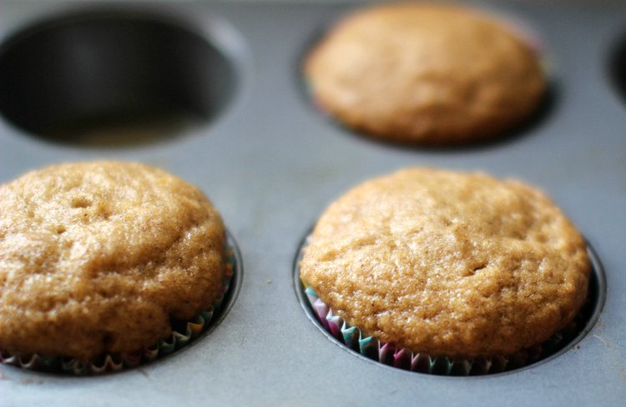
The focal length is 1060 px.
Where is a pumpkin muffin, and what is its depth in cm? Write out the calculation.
Position in the image: (448, 263)
Edges: (305, 248), (588, 276)
Apparent size = √((588 − 305)² + (276 − 248)²) = 284 px
Real size ≈ 6.7 cm
Depth = focal length × real size ÷ apparent size = 1060 × 6.7 ÷ 284 = 25.0 cm
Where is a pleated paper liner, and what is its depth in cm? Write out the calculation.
Position in the image: (444, 361)
Edges: (311, 319), (584, 334)
Apparent size = √((584 − 311)² + (334 − 319)²) = 273 px
Real size ≈ 6.3 cm
Depth = focal length × real size ÷ apparent size = 1060 × 6.3 ÷ 273 = 24.5 cm
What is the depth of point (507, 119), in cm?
30.7
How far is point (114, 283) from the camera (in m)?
0.236
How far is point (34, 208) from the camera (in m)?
0.247
